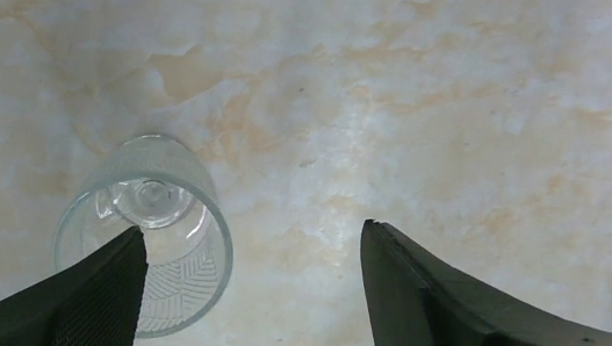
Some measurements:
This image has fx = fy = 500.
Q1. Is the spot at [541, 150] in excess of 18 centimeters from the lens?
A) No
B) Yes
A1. B

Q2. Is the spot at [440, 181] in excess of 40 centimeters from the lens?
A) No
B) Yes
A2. A

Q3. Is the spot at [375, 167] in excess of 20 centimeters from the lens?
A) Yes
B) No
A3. A

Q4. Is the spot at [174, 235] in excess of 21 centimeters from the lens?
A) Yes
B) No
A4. A

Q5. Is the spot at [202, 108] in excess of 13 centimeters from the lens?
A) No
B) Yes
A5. B

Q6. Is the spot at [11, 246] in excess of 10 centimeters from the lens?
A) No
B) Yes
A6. B

